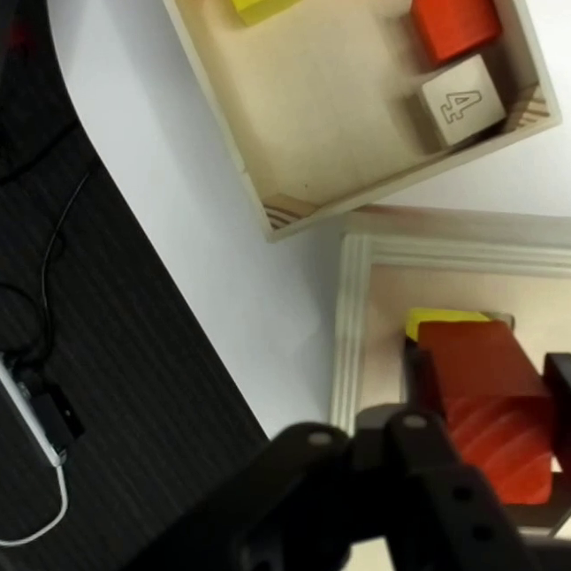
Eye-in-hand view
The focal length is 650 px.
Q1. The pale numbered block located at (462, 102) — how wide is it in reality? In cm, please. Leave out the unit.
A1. 3.0

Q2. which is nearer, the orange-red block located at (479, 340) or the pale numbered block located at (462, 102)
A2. orange-red block

